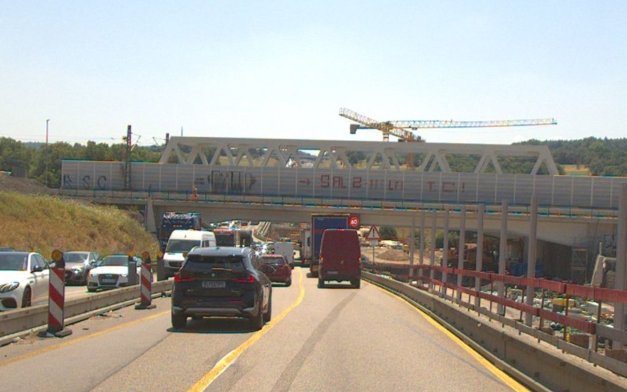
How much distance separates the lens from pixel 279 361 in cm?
1426

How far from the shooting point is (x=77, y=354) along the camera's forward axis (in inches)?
585

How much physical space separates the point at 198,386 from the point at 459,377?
3.36m

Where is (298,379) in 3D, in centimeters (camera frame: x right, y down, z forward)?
(-19, 215, 1236)

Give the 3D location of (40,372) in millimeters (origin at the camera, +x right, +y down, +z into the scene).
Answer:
(-3411, 2103, 12604)

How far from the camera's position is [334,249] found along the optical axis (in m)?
46.6

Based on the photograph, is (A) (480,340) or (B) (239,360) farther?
(A) (480,340)

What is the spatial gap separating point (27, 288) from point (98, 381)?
41.4 ft

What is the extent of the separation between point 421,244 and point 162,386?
184 ft

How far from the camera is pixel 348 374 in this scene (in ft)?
42.1

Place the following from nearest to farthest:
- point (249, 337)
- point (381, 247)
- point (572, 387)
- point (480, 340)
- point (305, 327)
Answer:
point (572, 387) → point (480, 340) → point (249, 337) → point (305, 327) → point (381, 247)

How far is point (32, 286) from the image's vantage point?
78.3ft

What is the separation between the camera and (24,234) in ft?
210

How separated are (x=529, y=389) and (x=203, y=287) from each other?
29.8 feet

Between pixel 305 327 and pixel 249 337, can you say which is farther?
pixel 305 327

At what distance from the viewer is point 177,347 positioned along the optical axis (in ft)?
52.8

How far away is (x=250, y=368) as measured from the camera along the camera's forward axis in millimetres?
13248

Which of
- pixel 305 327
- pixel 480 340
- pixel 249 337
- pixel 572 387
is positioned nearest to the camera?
pixel 572 387

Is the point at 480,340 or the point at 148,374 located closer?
the point at 148,374

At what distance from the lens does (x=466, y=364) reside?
14.2m

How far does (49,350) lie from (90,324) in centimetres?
533

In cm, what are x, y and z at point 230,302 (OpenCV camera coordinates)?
(-157, 194, 1923)

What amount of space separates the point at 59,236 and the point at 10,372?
61488 mm
